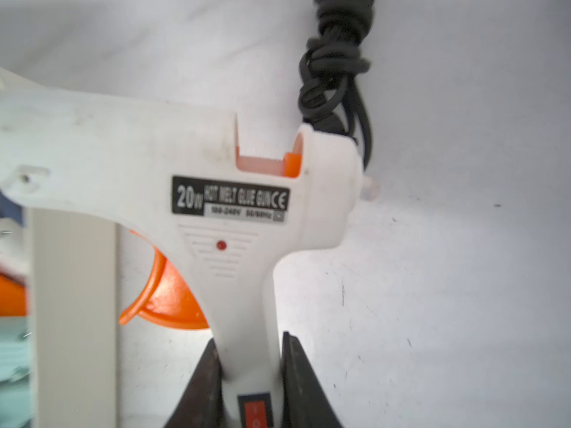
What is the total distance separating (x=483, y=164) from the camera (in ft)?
0.527

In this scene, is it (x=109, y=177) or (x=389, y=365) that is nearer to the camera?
(x=109, y=177)

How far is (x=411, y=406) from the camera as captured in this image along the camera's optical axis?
7.15 inches

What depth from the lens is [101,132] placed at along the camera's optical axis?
0.053 meters

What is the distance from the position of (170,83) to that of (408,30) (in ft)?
0.523

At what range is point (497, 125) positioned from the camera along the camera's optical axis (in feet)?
0.519

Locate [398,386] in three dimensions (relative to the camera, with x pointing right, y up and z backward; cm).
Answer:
(7.8, -11.4, -18.1)

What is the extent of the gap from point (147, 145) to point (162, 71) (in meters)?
0.151

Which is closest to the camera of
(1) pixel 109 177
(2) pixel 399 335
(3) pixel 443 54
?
(1) pixel 109 177

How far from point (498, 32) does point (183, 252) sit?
203 mm

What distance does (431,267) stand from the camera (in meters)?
0.170

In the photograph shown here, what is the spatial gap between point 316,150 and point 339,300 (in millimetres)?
137

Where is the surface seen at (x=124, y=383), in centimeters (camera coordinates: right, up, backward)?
(-14.6, -14.2, -19.9)

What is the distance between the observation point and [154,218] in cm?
5.7

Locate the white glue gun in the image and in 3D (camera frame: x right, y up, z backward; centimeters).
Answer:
(180, 156), at (-2.6, 1.3, -5.6)

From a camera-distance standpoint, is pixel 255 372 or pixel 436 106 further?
pixel 436 106

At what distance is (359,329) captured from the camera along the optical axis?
0.178m

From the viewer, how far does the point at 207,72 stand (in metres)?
0.165
